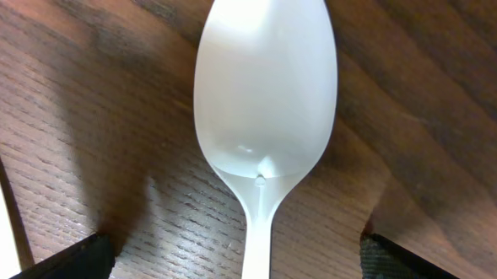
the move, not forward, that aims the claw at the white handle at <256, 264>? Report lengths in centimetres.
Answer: Right 0.9 cm; down 0.9 cm
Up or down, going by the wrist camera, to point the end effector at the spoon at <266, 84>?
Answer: Up
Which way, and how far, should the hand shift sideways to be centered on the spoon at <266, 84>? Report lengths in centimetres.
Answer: Right 0.9 cm
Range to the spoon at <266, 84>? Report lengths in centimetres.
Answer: 7.2 cm
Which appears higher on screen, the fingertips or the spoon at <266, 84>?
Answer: The spoon at <266, 84>
